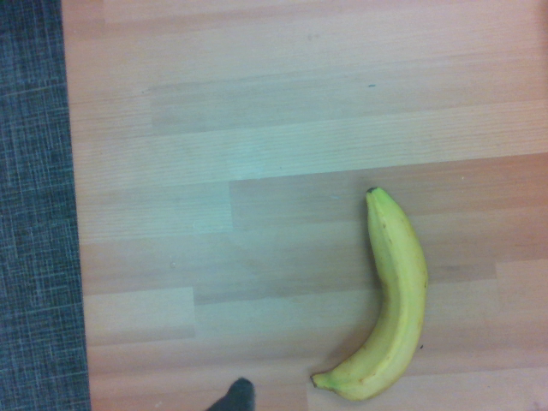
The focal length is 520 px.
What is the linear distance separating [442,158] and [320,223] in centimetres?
10.9

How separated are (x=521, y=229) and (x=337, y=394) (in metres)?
0.191

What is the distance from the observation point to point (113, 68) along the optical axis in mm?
430

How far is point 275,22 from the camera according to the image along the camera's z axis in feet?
1.403

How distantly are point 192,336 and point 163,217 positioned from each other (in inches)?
3.87

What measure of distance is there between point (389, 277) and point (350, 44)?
0.191m

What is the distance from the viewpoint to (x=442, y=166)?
41.4 cm

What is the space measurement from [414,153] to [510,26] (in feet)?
0.420

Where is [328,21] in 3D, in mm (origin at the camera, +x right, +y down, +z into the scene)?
(45, -151, 426)

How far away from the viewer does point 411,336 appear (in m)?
0.380

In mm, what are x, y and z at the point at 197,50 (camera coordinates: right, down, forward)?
(-63, -128, 429)

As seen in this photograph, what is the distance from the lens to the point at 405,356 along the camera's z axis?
379mm

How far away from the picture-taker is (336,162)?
0.418 meters

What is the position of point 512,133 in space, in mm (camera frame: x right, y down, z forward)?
(189, -58, 414)

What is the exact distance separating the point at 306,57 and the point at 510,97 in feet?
0.541

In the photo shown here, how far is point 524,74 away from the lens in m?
0.417

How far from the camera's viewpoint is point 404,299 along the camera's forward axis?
38.2 cm

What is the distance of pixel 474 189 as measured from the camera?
412 mm
